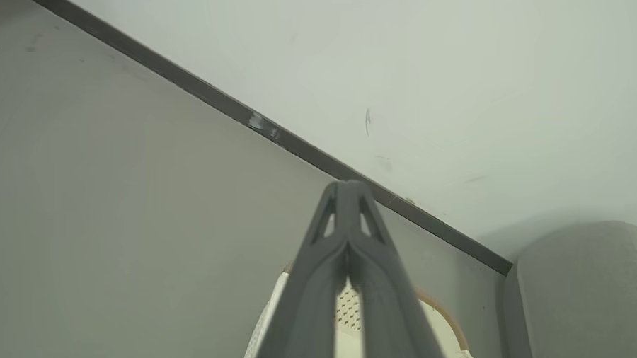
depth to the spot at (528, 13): 46 centimetres
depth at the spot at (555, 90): 52 centimetres
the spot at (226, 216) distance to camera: 60 centimetres
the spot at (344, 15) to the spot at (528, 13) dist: 28 centimetres
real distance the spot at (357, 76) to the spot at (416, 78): 10 centimetres
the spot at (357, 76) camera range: 61 centimetres
